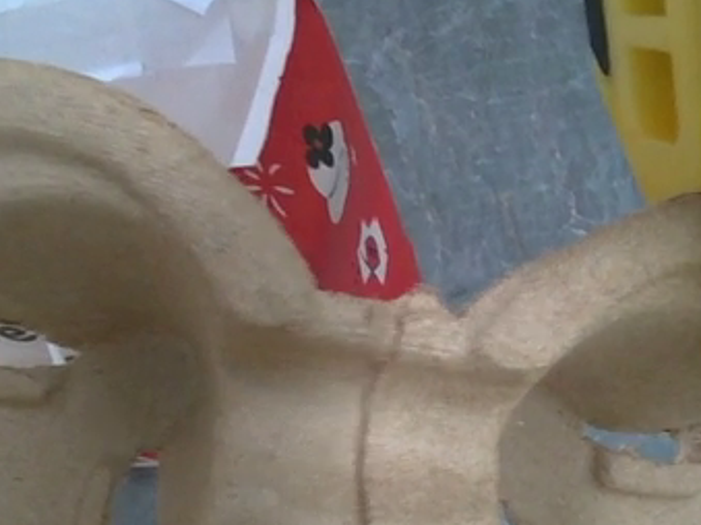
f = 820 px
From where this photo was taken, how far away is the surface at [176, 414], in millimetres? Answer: ~104 mm.
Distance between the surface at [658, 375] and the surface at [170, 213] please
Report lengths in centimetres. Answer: ~6.1 cm.
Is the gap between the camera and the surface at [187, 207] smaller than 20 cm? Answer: Yes.
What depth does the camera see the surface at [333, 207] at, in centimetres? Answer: ~30.9 cm.
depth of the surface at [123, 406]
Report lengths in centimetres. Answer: ~10.8 cm.
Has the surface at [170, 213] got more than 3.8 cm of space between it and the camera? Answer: Yes.
